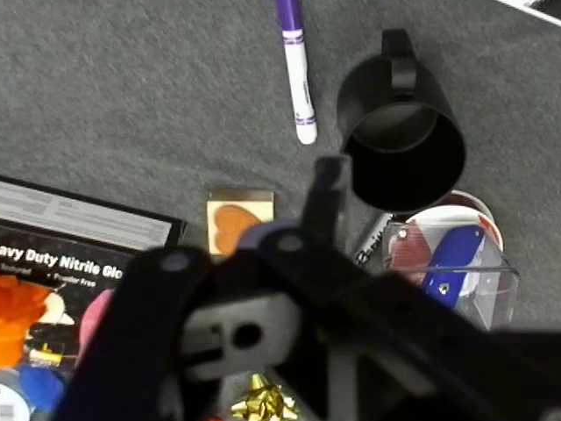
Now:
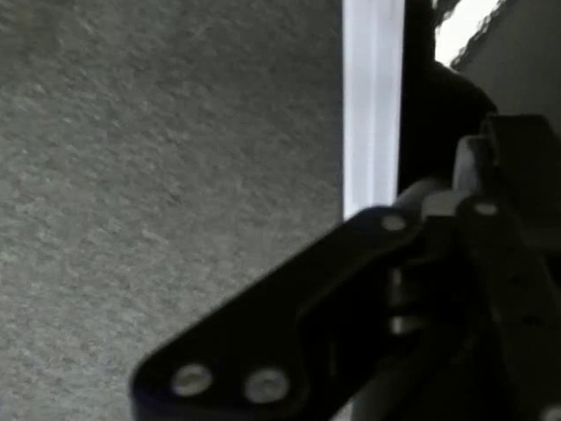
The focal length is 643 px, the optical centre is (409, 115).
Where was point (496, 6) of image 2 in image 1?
out of view
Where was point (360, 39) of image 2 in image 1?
out of view
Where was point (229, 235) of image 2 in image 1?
out of view
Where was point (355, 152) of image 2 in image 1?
out of view
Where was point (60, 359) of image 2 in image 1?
out of view
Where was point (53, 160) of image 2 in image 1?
out of view
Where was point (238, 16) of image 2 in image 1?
out of view
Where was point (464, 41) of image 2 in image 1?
out of view
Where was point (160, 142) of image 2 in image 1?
out of view
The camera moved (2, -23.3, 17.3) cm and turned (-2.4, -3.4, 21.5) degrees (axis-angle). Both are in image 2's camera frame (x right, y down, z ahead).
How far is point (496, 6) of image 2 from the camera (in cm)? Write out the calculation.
Same point in image 1: out of view, so can't triangulate
Depth by eye ≈ 22.5 cm
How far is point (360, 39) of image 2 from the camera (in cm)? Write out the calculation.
Same point in image 1: out of view, so can't triangulate
Depth by eye ≈ 22.3 cm
